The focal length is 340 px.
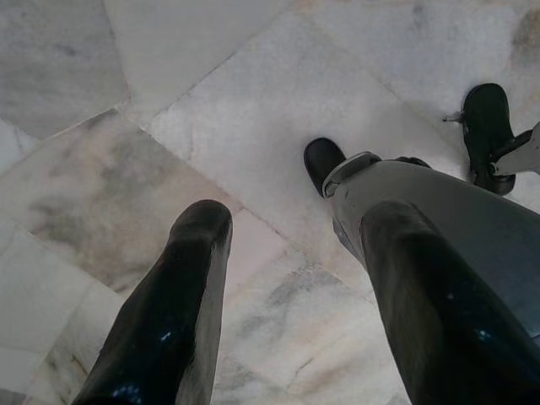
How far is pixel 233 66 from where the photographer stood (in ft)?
1.795

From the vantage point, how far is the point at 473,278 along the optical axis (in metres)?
0.065

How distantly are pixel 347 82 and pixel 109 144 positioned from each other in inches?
16.33

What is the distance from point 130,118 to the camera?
1.866 ft

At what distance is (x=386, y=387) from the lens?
2.242 ft

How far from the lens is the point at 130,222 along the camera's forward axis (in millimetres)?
616

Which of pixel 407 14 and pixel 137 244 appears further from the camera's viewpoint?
pixel 137 244

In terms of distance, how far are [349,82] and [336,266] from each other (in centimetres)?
32.0

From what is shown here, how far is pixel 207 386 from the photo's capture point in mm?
75

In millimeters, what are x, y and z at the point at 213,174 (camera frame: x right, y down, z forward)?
(-98, -50, 591)

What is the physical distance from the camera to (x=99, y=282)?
654 millimetres

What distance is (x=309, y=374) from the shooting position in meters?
0.686

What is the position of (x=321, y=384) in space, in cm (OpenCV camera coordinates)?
(10.6, 37.1, 69.0)

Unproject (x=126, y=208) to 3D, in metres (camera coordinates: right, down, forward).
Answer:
(-0.258, 0.010, 0.610)

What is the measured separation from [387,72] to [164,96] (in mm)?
366

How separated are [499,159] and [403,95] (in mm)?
183

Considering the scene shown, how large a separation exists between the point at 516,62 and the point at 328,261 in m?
0.449

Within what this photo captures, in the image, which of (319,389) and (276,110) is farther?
(319,389)

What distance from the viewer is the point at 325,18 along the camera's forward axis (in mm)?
530

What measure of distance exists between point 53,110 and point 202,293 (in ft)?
2.108
